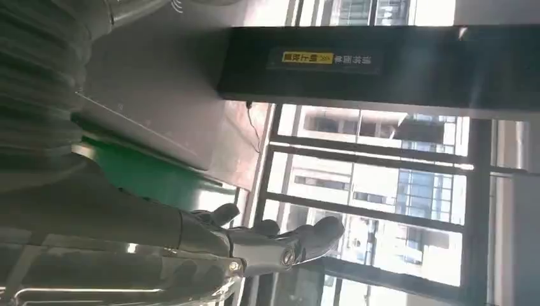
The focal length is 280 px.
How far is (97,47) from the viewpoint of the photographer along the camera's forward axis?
26.8cm

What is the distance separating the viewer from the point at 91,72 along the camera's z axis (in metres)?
0.266

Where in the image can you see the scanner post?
[381,64]
